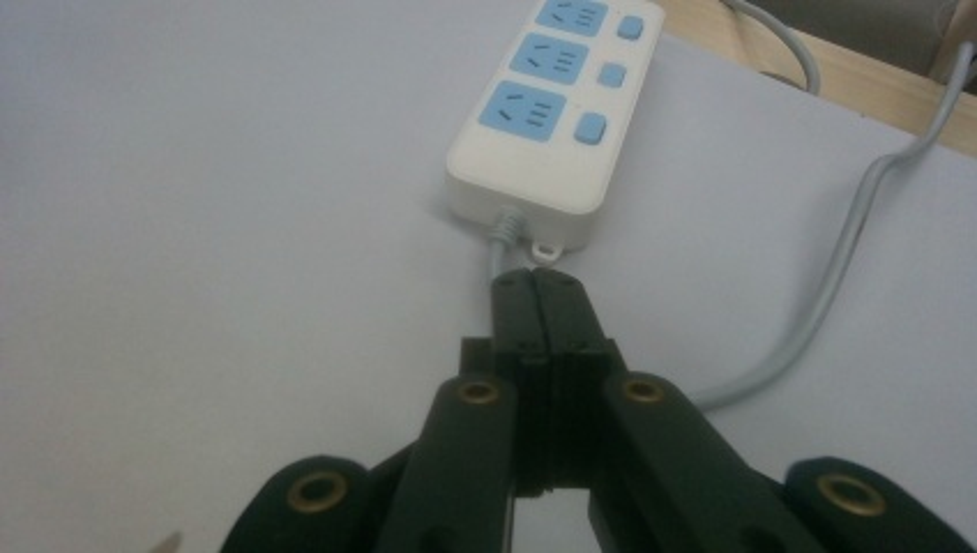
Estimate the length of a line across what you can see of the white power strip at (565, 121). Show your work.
Actual span ~ 6.9 cm
Opposite edges: (484, 94), (621, 140)
Apparent span = sqrt((621 - 484)**2 + (140 - 94)**2) = 145 px
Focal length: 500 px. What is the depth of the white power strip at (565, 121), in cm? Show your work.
Distance from the camera = focal length * actual span / apparent span = 500 * 6.9 / 145 = 23.8 cm
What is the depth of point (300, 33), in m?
0.309
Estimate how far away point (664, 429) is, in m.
0.064
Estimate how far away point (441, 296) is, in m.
0.217
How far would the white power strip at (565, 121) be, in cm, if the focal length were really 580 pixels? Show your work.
Distance from the camera = focal length * actual span / apparent span = 580 * 6.9 / 145 = 27.6 cm
